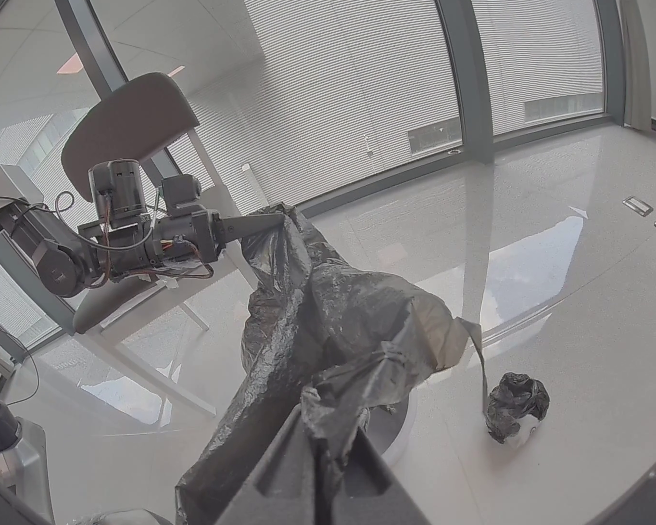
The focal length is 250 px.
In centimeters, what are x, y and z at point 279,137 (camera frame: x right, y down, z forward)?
(-21.9, -57.1, 106.1)

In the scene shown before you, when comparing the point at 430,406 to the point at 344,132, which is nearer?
the point at 430,406

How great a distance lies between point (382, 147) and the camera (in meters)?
1.156

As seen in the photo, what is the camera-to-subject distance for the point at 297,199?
1.242 meters

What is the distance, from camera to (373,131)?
110.7 centimetres

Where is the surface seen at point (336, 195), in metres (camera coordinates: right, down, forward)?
(0.044, -0.322, 1.182)

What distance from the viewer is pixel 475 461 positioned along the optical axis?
0.337m

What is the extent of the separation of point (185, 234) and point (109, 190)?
0.093 metres

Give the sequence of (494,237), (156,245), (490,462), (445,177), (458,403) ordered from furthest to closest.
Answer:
1. (445,177)
2. (494,237)
3. (458,403)
4. (490,462)
5. (156,245)

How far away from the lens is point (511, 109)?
1086 millimetres

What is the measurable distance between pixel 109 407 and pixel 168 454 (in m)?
0.463

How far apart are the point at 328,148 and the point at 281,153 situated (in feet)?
0.723

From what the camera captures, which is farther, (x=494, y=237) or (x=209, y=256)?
(x=494, y=237)

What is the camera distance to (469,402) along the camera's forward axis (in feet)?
1.400

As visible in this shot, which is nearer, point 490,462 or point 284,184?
point 490,462

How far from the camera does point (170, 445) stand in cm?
53.1

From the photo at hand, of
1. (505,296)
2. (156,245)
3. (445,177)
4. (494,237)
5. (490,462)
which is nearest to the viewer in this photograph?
(156,245)

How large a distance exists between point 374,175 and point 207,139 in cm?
82.3

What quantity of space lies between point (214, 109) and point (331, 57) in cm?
55.9

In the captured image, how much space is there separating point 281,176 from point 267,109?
1.031ft

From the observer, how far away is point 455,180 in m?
1.068

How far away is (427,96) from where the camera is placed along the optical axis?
1041 millimetres

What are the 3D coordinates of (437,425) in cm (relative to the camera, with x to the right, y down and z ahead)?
(22.3, 32.3, 41.8)
